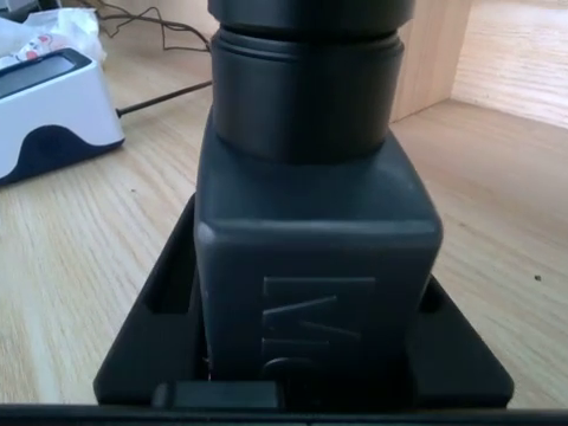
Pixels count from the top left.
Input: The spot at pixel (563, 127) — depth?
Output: 31.8 cm
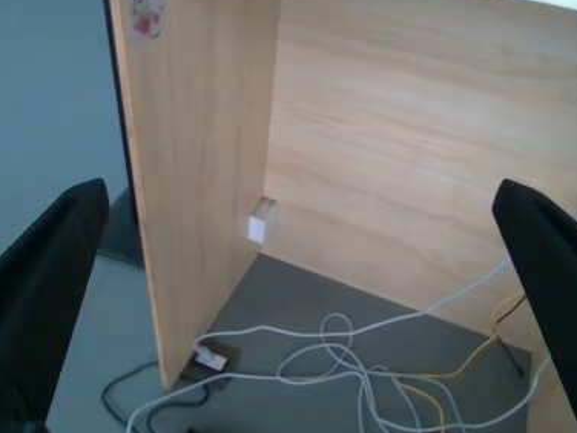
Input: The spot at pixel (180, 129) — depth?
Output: 75.0 cm
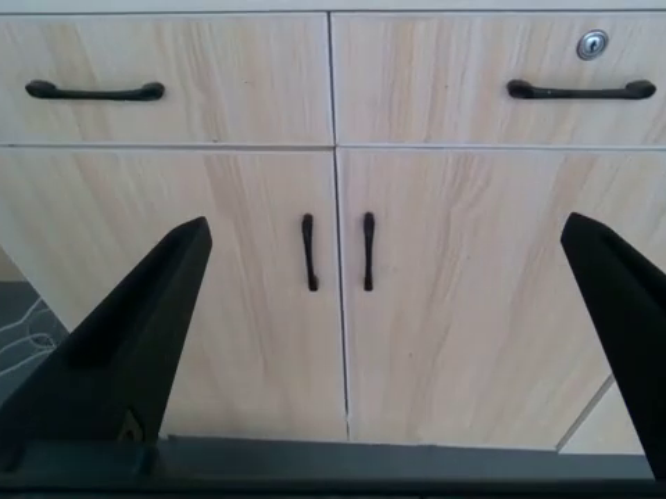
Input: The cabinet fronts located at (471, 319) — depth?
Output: 61.5 cm
